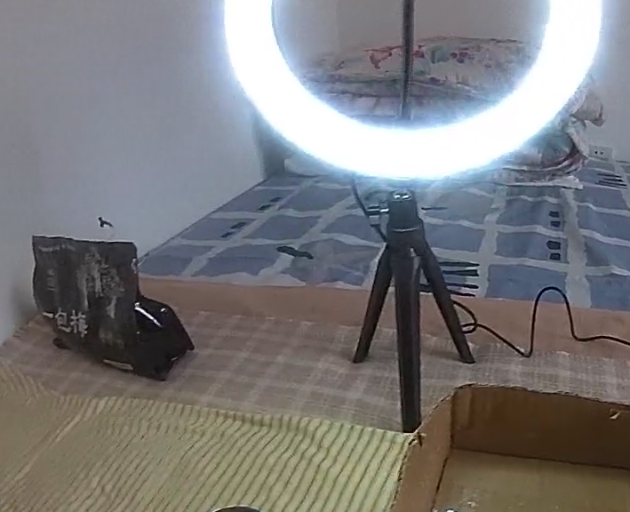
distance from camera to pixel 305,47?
Approximately 150.0 centimeters.

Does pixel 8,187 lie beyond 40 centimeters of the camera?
Yes.

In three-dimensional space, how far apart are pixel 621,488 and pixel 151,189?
Approximately 91.7 centimeters.

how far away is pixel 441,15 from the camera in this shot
Approximately 150.6 centimeters.

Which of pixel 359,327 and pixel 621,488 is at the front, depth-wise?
Pixel 621,488.

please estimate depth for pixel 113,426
Approximately 49.7 centimeters.

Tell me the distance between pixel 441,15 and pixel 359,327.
Approximately 124.0 centimeters.

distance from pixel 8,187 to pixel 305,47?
Approximately 100.7 centimeters.

